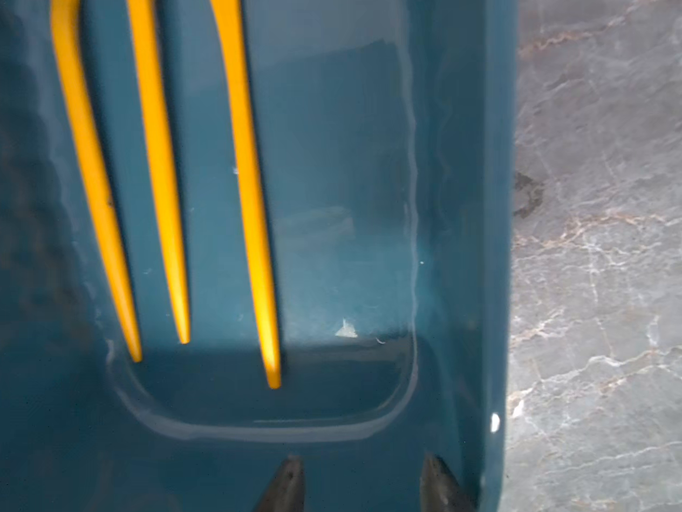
Tell me how far into the scene point column 411, row 307 sits, measured from the camera. Answer in centimetres. No need to be exact. Leave out the unit.
14
What's the z-distance of point column 642, row 80 from the camera in centimetres? No need to be exact. Leave out the unit.
12
Calculate the distance from point column 342, row 263 to point column 411, row 307. Answer in centimetres. No need to be exact. Leave out the unit.
3
Between point column 18, row 385 and point column 174, row 375, which is at greater depth?
point column 174, row 375
